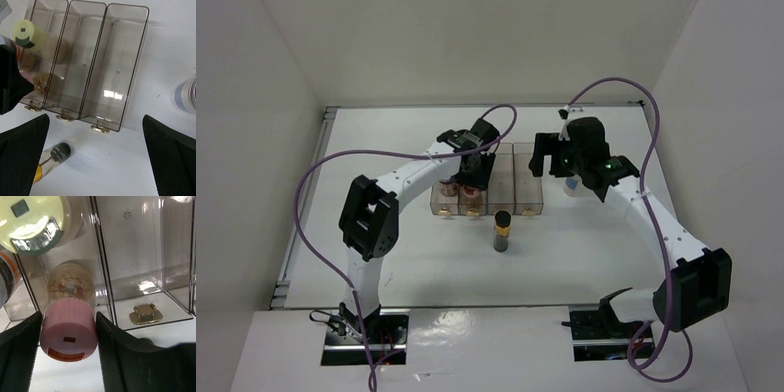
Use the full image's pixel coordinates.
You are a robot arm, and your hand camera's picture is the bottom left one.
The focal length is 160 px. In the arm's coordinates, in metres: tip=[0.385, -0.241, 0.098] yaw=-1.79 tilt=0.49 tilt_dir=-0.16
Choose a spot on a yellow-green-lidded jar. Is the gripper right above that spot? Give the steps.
Yellow-green-lidded jar: at (23, 218)
Going straight down, the gripper lands at: (67, 313)
Error right in the image ≈ -0.022 m
Error up in the image ≈ 0.078 m
Image right, in the arm's axes = (cos(yaw), sin(yaw)) = (cos(-1.79), sin(-1.79)) = (-0.217, -0.976)
Image up, in the arm's axes = (-sin(yaw), cos(yaw)) = (0.976, -0.217)
Move = error right × image right + error up × image up = -0.022 × (-0.217, -0.976) + 0.078 × (0.976, -0.217) = (0.081, 0.005) m
Goal = tip + move = (0.385, -0.241) + (0.081, 0.005) = (0.466, -0.236) m
Length of the move = √(0.081² + 0.005²) = 0.081 m
Lined up (within 0.02 m)? 0.081 ≥ 0.02, so no
